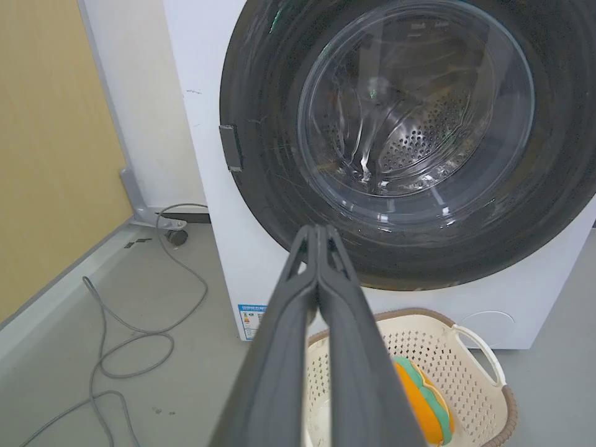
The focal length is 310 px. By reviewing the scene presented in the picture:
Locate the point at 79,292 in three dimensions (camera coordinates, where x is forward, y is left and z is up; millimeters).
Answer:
(922, 635, -200)

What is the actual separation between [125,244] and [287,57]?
39.77 inches

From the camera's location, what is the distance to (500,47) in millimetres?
335

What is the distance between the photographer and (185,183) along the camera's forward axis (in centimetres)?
112.7

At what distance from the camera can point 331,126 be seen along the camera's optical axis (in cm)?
44.5

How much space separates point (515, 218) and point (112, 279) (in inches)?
41.85

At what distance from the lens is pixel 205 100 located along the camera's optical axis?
1.345 ft

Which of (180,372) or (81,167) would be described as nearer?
(180,372)

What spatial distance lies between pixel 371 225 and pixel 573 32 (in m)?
0.33

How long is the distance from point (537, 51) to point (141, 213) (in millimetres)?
1184

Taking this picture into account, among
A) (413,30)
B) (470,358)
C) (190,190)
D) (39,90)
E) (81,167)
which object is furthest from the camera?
(190,190)

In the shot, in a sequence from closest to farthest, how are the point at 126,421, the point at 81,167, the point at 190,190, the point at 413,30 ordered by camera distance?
the point at 413,30 < the point at 126,421 < the point at 81,167 < the point at 190,190

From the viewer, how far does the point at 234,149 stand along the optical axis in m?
0.40

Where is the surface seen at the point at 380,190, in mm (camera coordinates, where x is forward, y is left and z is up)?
(486, -134, 53)

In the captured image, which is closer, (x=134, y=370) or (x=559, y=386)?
(x=559, y=386)

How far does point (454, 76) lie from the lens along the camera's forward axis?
38.3 cm

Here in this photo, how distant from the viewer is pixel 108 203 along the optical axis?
1024 millimetres

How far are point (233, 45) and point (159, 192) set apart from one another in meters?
0.93

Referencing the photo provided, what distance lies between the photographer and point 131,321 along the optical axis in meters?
0.81

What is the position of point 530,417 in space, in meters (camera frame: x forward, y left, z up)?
(0.502, -0.418, -0.353)

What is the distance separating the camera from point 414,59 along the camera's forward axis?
0.38 meters

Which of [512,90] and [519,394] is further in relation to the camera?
[519,394]

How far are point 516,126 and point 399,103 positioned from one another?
6.33 inches
